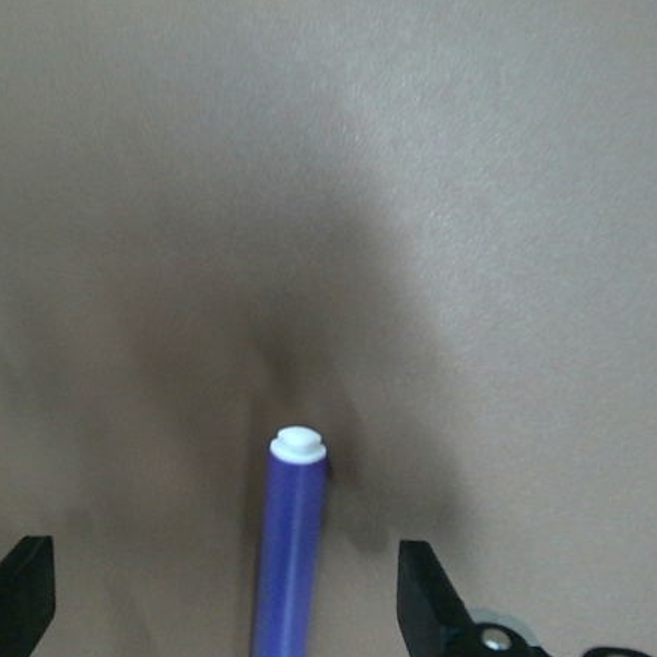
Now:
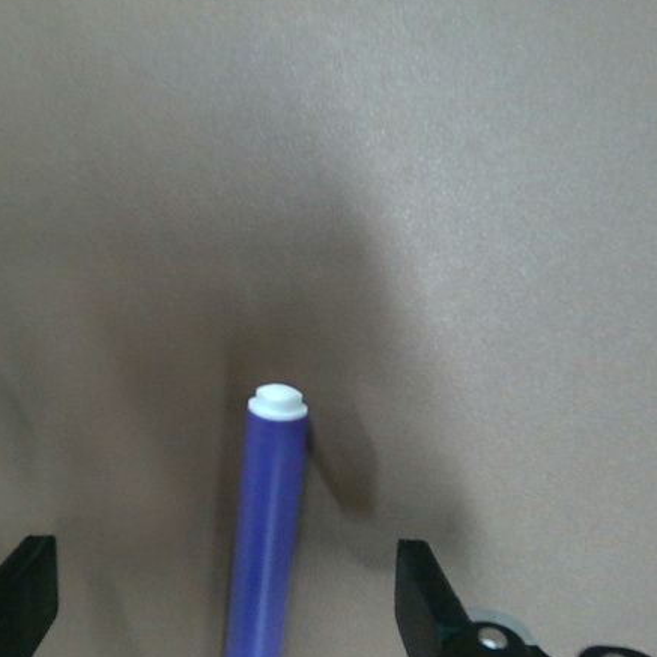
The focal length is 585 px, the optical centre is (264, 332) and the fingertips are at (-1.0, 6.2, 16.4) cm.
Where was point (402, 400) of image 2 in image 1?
[409, 393]
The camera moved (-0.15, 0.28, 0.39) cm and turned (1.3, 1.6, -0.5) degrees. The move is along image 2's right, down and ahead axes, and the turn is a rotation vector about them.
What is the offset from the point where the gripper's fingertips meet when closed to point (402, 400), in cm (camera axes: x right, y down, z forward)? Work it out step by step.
Same point in image 1: (409, 393)
Lens distortion: small
With the camera's turn undone = (409, 393) rotated by (-1.3, -1.6, 0.5) degrees = (392, 407)
Shift in x = 392 - 402 = -10 px
Pixels from centre = 392 - 264 = 128 px
Depth = (focal length × move right - pixels from centre × move ahead) / shift = (585 × (-0.15) - 128 × 0.39) / (-10) = (-87.75 - 49.92) / (-10) = -137.67 / (-10) = 13.8 cm
Right of the camera = (x - centre x) × depth / focal length = (402 - 264) × 13.8 / 585 = 3.3 cm
Down from the camera = (y - centre y) × depth / focal length = (400 - 332) × 13.8 / 585 = 1.6 cm
Offset = (right, down, depth) - fingertips = (3.3, 1.6, 13.8) - (-1.0, 6.2, 16.4) = (4.3, -4.6, -2.6) cm
Would closing now pinch that exact spot? no
